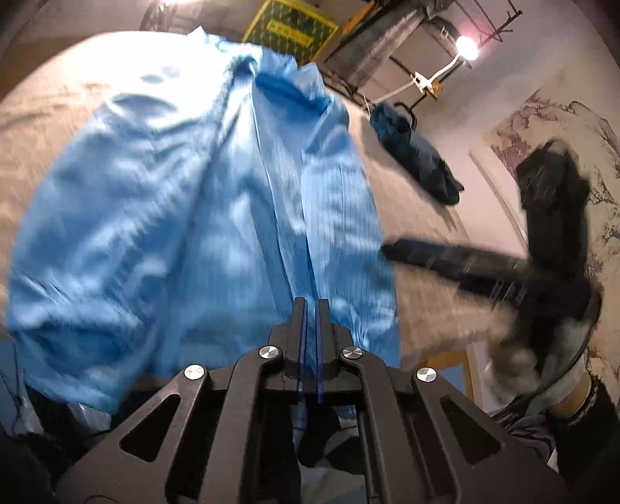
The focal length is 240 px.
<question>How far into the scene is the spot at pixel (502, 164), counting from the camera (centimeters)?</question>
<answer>91.4cm</answer>
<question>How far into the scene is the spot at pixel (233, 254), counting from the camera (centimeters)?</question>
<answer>16.2cm</answer>
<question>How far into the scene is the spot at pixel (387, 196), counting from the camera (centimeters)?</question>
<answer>37.5cm</answer>
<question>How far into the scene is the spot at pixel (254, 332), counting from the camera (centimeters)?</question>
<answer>14.6cm</answer>
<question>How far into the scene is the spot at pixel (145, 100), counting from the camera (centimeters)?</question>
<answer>17.3cm</answer>
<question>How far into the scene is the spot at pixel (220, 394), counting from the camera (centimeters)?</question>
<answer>6.3cm</answer>
